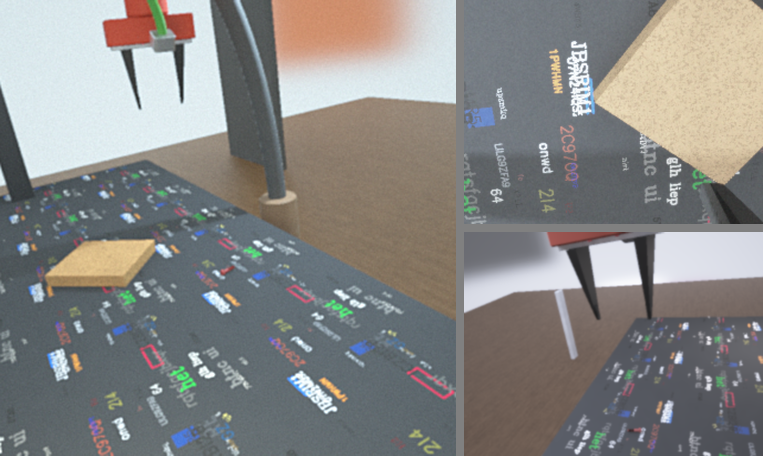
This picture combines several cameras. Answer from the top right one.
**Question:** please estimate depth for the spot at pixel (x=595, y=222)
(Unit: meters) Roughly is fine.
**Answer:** 0.49 m

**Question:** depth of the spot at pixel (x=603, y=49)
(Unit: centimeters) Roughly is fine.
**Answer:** 40 cm

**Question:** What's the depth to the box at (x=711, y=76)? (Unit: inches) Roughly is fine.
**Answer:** 16 in

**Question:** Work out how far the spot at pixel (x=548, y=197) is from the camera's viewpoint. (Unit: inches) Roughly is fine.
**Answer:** 18 in

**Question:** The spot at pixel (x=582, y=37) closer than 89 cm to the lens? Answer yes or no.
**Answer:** yes

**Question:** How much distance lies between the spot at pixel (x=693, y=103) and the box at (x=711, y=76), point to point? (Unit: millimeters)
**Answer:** 30 mm

